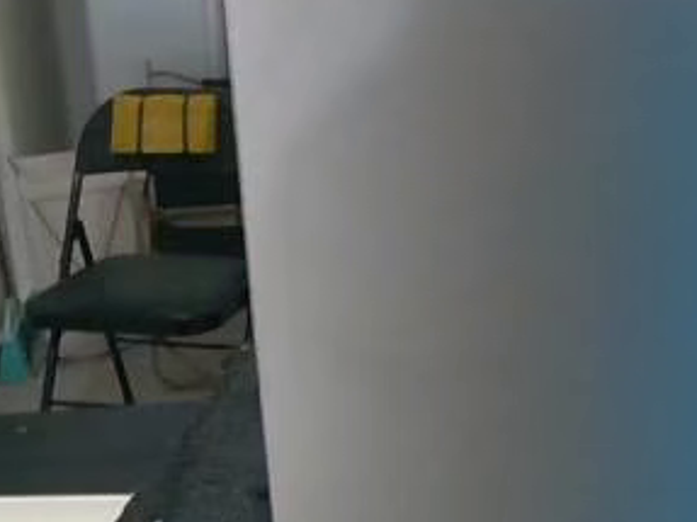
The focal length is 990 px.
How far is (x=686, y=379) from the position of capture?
0.055 metres

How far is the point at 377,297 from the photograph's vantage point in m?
0.057

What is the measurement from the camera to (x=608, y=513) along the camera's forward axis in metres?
0.058

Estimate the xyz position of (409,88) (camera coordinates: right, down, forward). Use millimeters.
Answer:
(3, -9, 52)

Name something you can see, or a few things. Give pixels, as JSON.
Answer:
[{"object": "black folding chair", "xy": [151, 244]}]

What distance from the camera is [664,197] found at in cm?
5.1

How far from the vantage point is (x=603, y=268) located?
0.172ft

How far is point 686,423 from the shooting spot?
5.6cm

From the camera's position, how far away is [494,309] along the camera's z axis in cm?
5.4

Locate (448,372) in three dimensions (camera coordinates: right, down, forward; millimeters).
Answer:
(6, 6, 57)

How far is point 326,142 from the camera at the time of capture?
5.6 cm

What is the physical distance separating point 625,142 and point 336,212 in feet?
0.055

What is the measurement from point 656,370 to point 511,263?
0.035 feet
